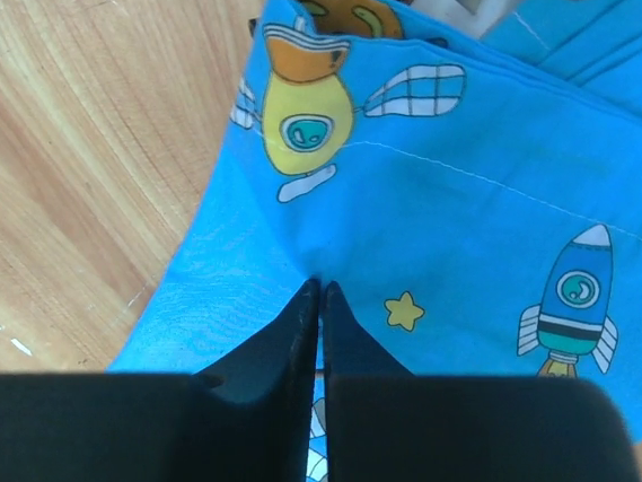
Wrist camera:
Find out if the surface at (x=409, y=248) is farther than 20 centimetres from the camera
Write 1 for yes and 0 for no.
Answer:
0
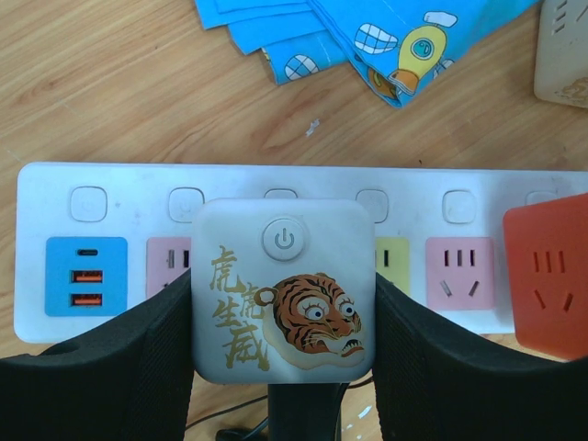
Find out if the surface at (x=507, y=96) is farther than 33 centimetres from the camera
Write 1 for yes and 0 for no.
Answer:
0
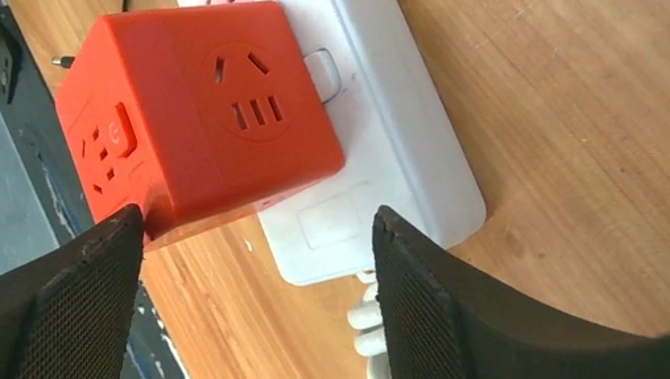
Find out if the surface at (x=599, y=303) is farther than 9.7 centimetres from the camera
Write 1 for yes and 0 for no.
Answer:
1
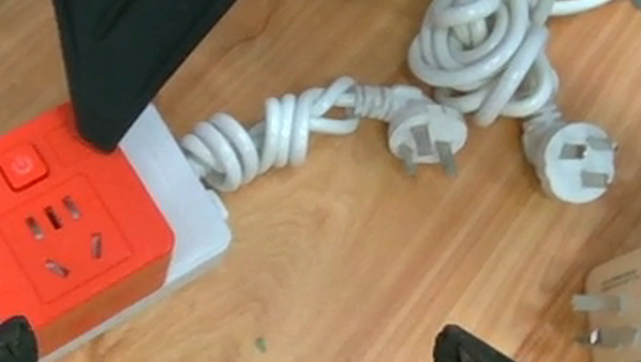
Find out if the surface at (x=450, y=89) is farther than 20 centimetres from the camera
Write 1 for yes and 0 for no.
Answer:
1
